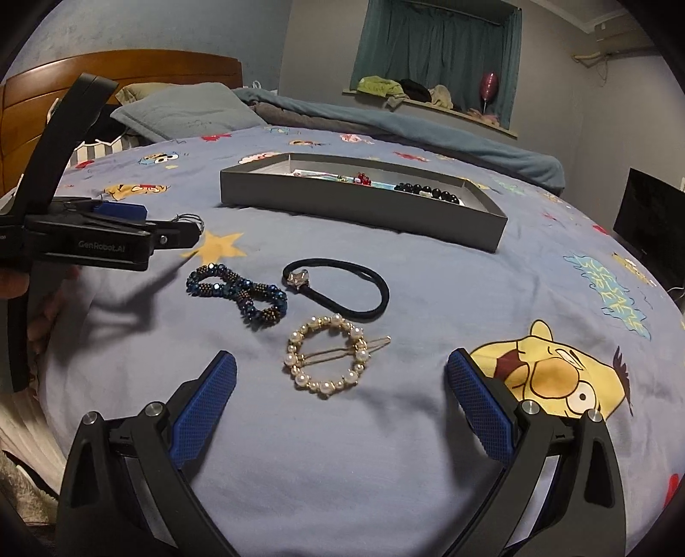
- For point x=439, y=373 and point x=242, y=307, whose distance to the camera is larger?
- point x=242, y=307
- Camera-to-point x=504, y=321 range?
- 13.5 cm
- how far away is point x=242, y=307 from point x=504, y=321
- 15.5 cm
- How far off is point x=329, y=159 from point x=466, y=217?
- 26.0 cm
